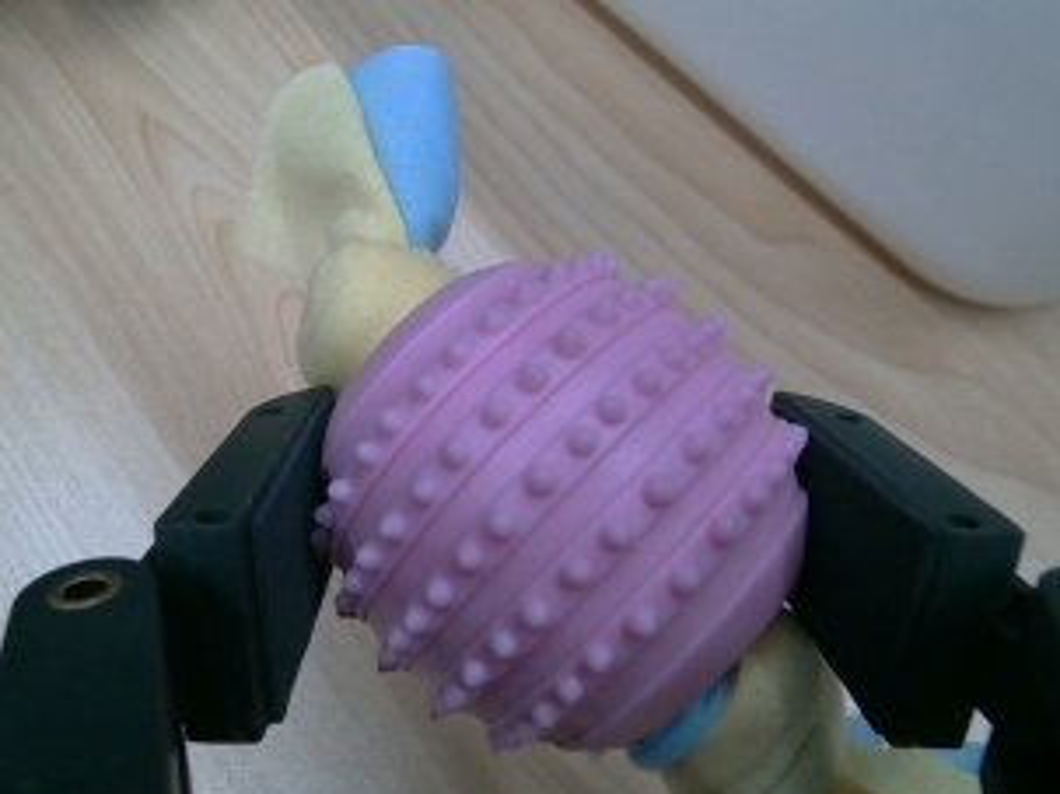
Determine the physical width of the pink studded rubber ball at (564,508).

Somewhere near 0.051 m.

